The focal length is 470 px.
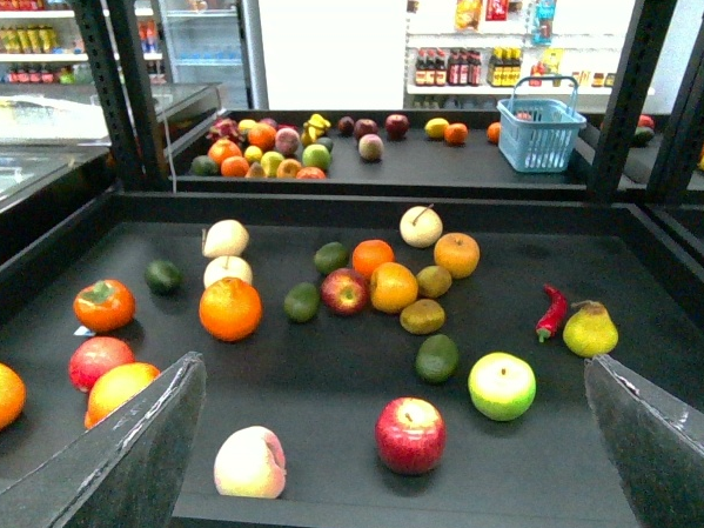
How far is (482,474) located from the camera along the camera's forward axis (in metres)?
0.53

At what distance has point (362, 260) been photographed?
85.8 centimetres

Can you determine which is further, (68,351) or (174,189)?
(174,189)

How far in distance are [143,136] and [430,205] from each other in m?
0.67

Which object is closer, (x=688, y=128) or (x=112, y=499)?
(x=112, y=499)

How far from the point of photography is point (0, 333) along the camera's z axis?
0.76m

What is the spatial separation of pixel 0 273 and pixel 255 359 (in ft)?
1.52

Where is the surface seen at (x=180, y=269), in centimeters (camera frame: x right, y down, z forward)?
(-34.0, 1.2, 92.7)

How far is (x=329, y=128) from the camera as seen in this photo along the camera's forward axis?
184.6 centimetres

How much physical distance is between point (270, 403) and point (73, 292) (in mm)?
490

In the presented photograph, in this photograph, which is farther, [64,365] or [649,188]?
[649,188]

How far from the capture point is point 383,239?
40.75 inches

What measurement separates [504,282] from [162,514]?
85.8 centimetres

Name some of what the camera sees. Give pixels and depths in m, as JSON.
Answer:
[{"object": "red apple", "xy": [409, 434], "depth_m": 0.511}]

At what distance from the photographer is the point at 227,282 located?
0.73 metres

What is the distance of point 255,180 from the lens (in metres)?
1.14

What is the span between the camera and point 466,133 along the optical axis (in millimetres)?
1634

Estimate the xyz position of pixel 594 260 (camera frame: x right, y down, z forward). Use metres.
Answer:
(0.491, -0.007, 0.942)
